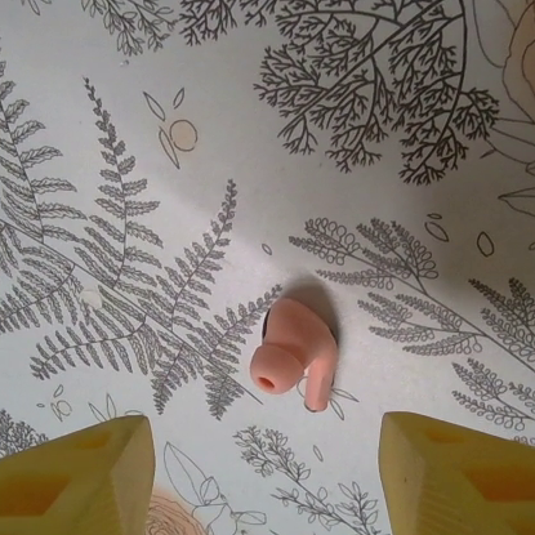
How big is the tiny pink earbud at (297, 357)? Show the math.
True size ≈ 1.9 cm
Endpoints: (286, 391), (314, 312)
Apparent size = √((314 − 286)² + (391 − 312)²) = 84 px
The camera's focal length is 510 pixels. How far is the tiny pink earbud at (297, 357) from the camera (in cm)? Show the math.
Depth = focal length × true size ÷ apparent size = 510 × 1.9 ÷ 84 = 11.5 cm
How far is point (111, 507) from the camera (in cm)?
7.1
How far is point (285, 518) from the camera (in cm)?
15.5
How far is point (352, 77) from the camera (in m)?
0.104
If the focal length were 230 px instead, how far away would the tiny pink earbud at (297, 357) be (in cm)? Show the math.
Depth = focal length × true size ÷ apparent size = 230 × 1.9 ÷ 84 = 5.2 cm
